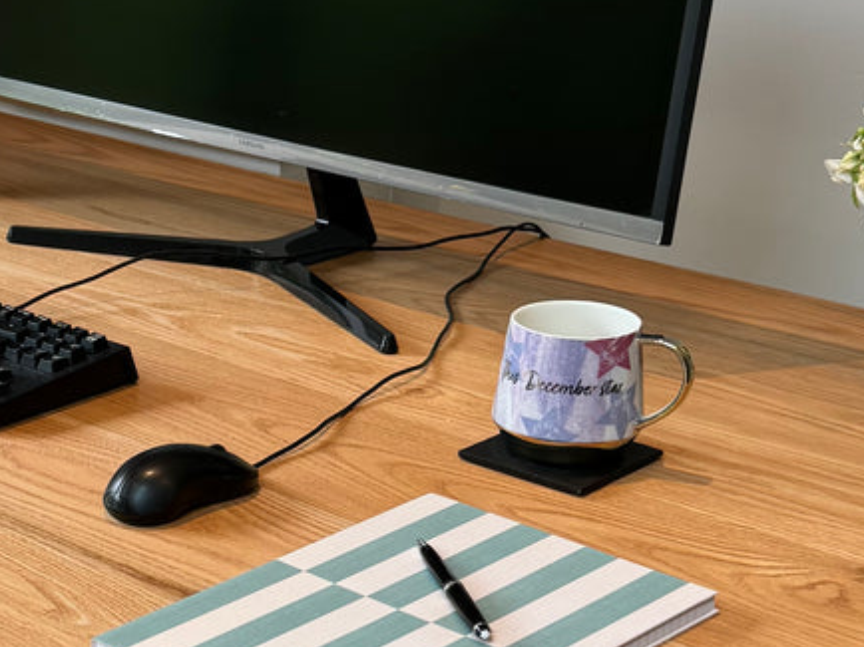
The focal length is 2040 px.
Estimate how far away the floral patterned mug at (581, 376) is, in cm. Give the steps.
Opposite edges: (499, 374), (692, 374)
Actual size ≈ 12.5 cm
Size in the image = 692 − 499 = 193 px
Depth = focal length × actual size / size in the image = 2040 × 12.5 / 193 = 132.1 cm
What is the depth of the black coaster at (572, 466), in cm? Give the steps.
Opposite edges: (462, 449), (653, 463)
Actual size ≈ 12.6 cm
Size in the image = √((653 − 462)² + (463 − 449)²) = 192 px
Depth = focal length × actual size / size in the image = 2040 × 12.6 / 192 = 133.9 cm
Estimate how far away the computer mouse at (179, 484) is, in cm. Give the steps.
Opposite edges: (108, 513), (252, 464)
Actual size ≈ 9.4 cm
Size in the image = √((252 − 108)² + (513 − 464)²) = 152 px
Depth = focal length × actual size / size in the image = 2040 × 9.4 / 152 = 126.2 cm
